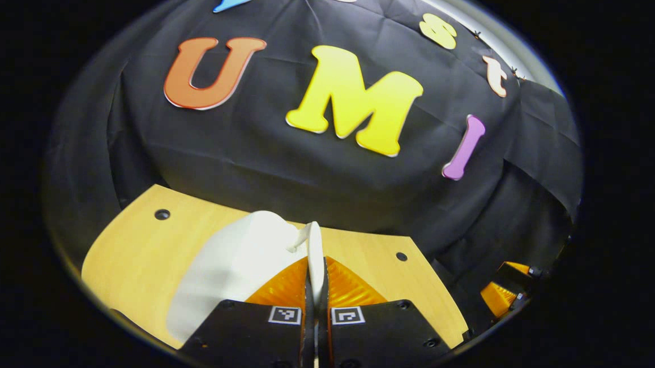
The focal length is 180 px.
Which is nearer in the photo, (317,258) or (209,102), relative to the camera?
(317,258)

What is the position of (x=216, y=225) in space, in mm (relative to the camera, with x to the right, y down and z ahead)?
(-331, 142, 457)

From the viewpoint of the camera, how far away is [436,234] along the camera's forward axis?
0.766 metres

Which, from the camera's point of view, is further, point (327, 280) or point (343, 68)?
point (343, 68)

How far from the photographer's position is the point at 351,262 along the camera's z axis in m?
0.514

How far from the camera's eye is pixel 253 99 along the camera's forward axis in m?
0.412

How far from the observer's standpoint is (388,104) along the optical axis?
1.518ft

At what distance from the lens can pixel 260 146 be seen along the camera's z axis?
0.472 m

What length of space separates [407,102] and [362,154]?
238mm

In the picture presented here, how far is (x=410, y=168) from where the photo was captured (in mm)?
568

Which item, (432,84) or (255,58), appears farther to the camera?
(432,84)

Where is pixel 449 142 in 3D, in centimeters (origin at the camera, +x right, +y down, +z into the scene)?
(44.9, -17.2, 53.8)

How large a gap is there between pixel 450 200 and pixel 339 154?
56.5cm

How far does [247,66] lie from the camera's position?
363 mm

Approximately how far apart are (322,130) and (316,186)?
19.1 cm

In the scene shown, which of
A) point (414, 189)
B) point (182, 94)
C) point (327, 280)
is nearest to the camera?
point (327, 280)

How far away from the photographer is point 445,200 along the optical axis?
0.659 metres

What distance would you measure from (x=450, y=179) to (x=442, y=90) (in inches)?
15.44

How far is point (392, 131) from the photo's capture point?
0.501 meters

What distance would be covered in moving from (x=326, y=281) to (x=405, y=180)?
0.563 m

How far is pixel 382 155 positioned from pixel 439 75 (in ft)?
1.321

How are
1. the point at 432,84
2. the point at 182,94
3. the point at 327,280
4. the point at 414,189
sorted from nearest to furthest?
1. the point at 327,280
2. the point at 182,94
3. the point at 432,84
4. the point at 414,189

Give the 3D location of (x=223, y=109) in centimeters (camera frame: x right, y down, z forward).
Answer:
(-28.9, -23.6, 40.6)
